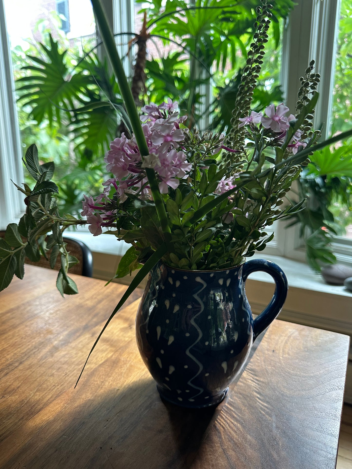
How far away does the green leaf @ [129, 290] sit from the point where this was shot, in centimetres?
approximately 60.2 cm
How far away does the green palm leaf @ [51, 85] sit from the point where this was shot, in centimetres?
approximately 184.4 cm
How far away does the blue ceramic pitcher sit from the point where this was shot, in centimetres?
approximately 65.8 cm
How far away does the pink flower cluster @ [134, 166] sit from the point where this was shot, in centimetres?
approximately 59.8 cm
